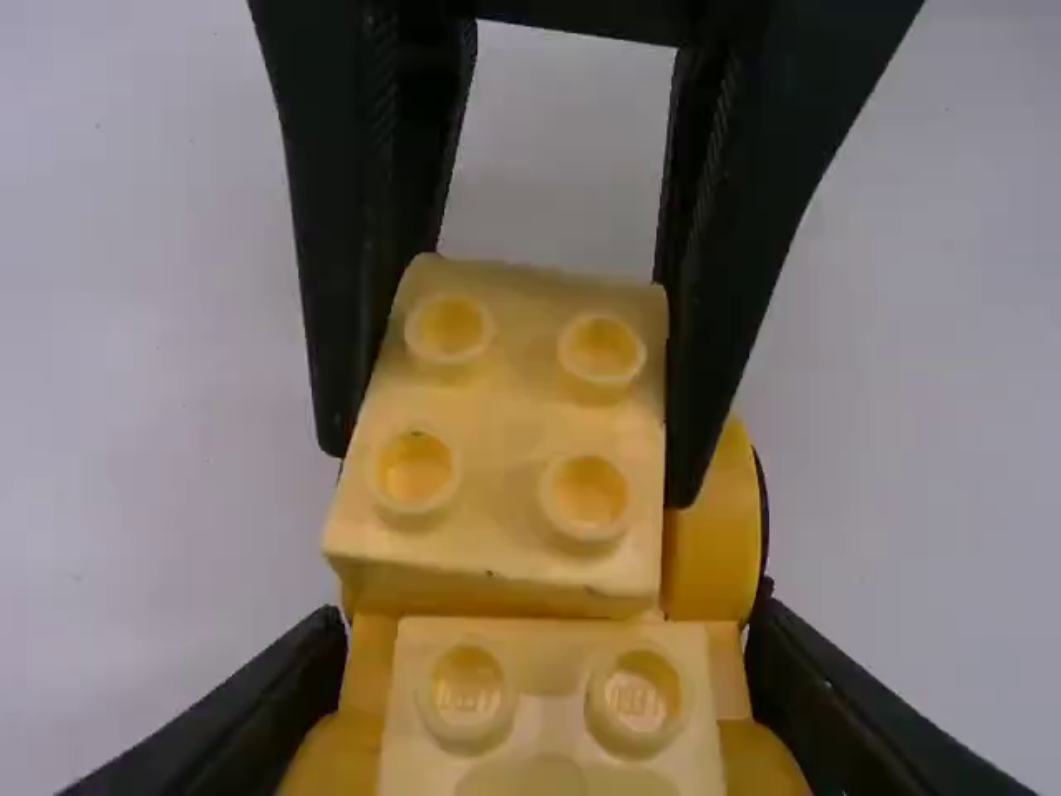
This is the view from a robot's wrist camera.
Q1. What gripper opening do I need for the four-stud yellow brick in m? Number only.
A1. 0.032

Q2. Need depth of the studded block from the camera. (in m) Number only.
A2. 0.059

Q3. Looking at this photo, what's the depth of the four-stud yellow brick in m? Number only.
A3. 0.067

